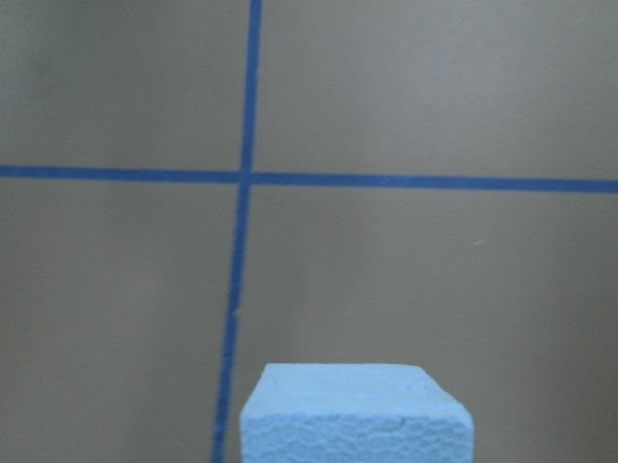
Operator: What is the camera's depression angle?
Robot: 82 deg
